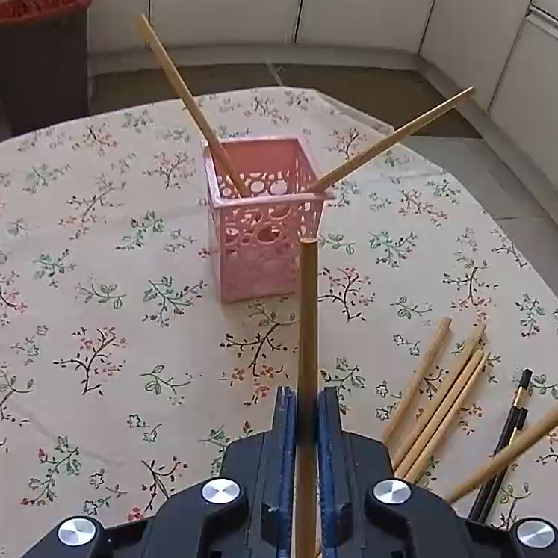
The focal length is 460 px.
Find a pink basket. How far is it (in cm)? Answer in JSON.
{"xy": [258, 231], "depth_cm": 30.3}
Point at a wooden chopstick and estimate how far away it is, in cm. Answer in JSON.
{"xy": [142, 22], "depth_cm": 26.5}
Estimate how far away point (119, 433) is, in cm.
27.0
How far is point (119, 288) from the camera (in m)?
0.342
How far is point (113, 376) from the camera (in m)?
0.295
